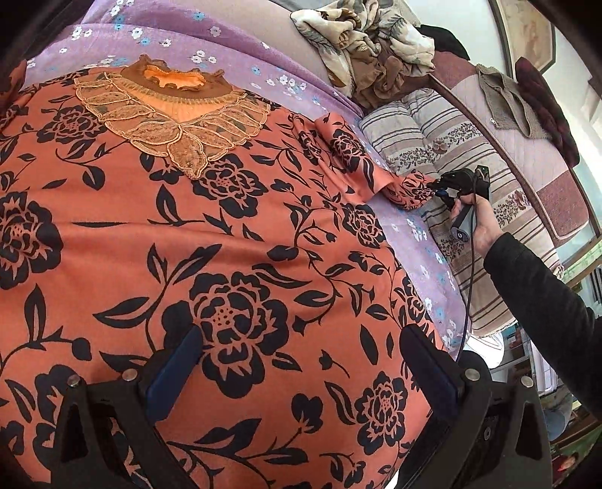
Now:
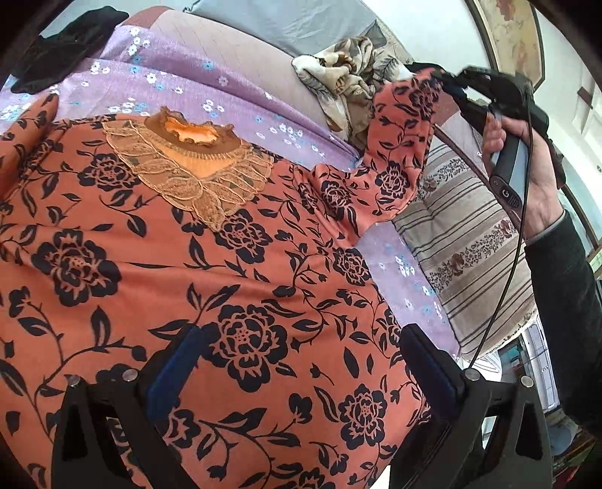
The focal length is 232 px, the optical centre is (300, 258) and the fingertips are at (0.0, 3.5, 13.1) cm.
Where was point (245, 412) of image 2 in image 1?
[230, 426]
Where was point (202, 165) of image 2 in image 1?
[185, 109]
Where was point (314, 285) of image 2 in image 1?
[321, 246]
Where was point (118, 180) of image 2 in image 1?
[80, 131]
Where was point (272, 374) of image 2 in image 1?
[268, 370]
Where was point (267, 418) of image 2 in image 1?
[262, 432]
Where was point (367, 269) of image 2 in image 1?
[381, 229]
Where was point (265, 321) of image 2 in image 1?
[257, 295]
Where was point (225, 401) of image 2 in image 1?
[202, 413]
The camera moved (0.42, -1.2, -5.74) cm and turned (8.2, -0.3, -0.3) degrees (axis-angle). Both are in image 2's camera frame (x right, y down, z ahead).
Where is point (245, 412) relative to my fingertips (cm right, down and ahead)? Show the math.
Match in image 1: (230, 426)
Lens distortion: large, but it has little effect on this depth
Without the rotation = (230, 426) rotated by (-8.2, 0.3, 0.3) degrees = (221, 482)
Shift in y = 482 - 412 = 70 px
Pixels from centre = 482 - 258 = 224 px
Depth = (focal length * move down - pixels from centre * move ahead) / shift = (232 * (-1.2) - 224 * (-5.74)) / 70 = (-278.4 - (-1285.76)) / 70 = 1007.36 / 70 = 14.4 cm
Right of the camera ≈ -4.2 cm
Down from the camera ≈ 11.6 cm
Offset = (right, down, depth) - fingertips = (-4.2, 11.6, 14.4) - (0.0, 3.5, 13.1) = (-4.2, 8.1, 1.3) cm
Would closing now pinch that exact spot? no
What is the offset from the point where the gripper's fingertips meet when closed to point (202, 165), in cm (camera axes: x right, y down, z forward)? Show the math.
Match in image 1: (185, 109)
Lens distortion: too large to triangulate
Depth by eye ≈ 27.6 cm
Right of the camera ≈ -13.2 cm
Down from the camera ≈ -12.7 cm
Offset = (right, down, depth) - fingertips = (-13.2, -12.7, 27.6) - (0.0, 3.5, 13.1) = (-13.2, -16.2, 14.5) cm
Would closing now pinch that exact spot? no
